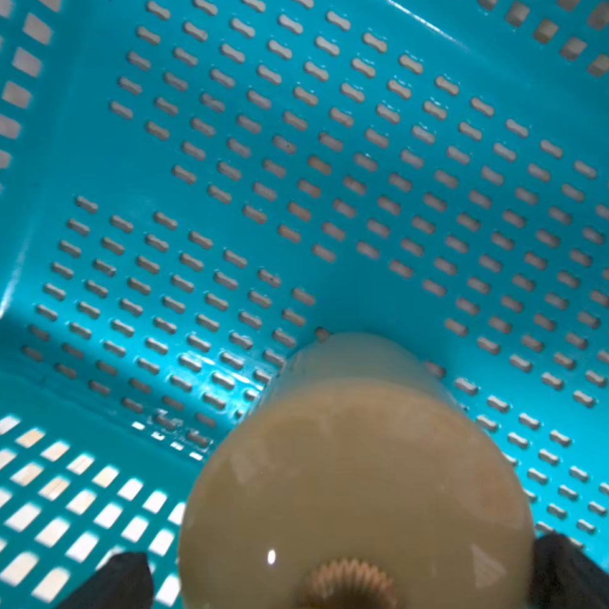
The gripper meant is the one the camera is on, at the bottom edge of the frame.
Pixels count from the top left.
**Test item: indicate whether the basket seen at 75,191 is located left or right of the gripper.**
Left.

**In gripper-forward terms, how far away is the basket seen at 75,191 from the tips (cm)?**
11.1 centimeters.

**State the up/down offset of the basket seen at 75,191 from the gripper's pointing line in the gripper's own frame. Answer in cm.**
Up 6.5 centimeters.

